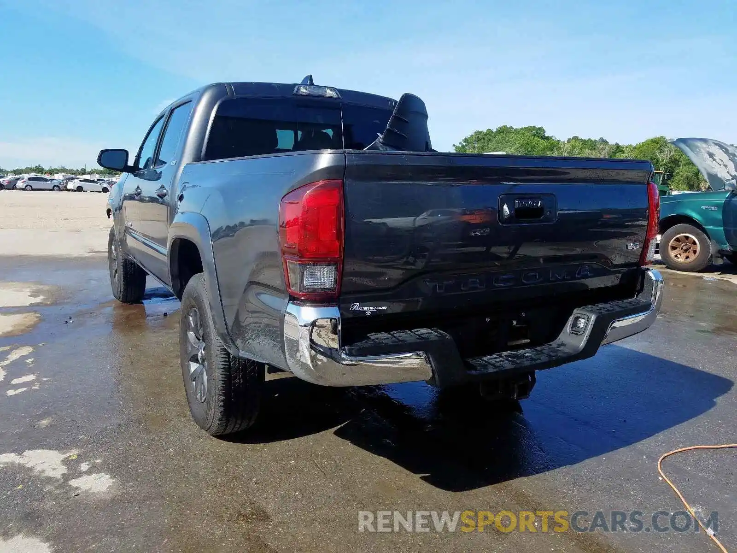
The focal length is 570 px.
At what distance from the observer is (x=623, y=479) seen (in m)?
2.96

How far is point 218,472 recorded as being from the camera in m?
2.98

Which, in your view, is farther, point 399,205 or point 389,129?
point 389,129

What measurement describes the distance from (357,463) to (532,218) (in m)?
1.60

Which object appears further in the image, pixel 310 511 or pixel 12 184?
pixel 12 184

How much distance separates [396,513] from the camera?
8.68 ft

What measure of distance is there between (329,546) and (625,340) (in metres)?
4.26

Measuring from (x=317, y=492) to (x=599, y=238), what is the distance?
2000 millimetres

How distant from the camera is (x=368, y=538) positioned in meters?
2.46

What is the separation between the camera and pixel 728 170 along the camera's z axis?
27.2 ft

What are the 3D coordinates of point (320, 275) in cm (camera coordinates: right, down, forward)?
(-20, 0, 234)

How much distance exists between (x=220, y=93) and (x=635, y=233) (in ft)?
9.41

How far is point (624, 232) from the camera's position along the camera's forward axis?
10.5 ft

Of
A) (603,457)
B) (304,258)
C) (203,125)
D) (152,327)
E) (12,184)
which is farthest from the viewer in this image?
(12,184)

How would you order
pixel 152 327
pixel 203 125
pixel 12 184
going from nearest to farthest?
pixel 203 125, pixel 152 327, pixel 12 184

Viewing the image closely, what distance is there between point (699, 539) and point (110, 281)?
728cm

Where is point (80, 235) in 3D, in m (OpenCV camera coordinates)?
(-7.08, -1.00, 13.96)

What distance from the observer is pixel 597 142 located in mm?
54000

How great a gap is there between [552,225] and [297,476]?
1.84m

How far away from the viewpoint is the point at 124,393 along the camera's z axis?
405 centimetres

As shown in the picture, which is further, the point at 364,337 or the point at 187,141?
the point at 187,141

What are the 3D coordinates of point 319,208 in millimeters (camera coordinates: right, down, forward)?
(-197, -277, 2299)

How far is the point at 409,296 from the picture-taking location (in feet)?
8.36
